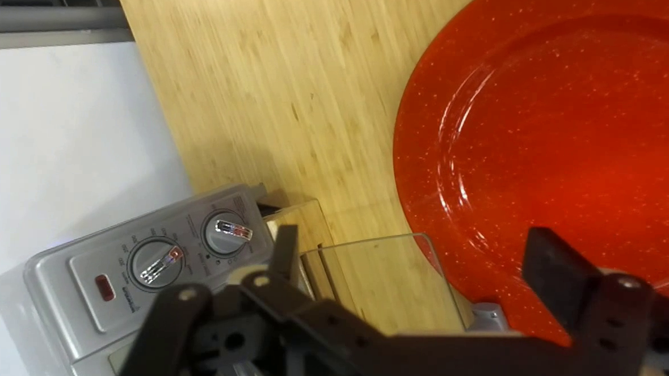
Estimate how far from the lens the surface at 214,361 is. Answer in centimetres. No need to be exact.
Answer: About 11 cm from the camera.
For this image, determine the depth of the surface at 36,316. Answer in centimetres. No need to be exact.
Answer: 30 cm or so.
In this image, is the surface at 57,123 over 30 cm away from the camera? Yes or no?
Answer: yes
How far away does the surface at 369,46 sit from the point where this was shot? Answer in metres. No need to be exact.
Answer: 0.35 m.
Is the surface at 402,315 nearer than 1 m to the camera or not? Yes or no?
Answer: yes
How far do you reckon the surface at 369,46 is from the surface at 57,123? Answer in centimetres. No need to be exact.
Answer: Looks like 47 cm.
